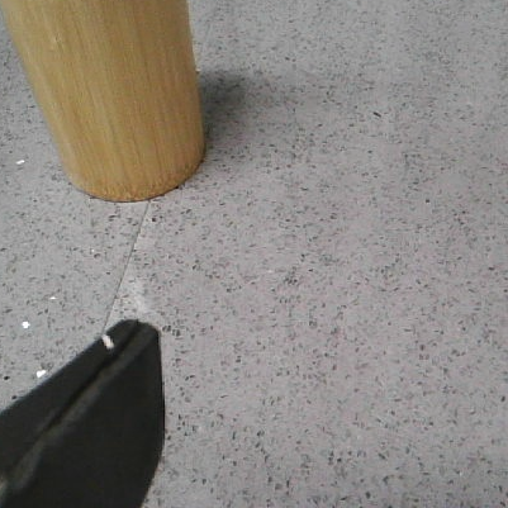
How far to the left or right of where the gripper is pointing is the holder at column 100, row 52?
10.0 cm left.
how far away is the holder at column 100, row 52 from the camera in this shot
27.1 cm.
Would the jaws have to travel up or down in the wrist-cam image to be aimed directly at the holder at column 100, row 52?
Up.
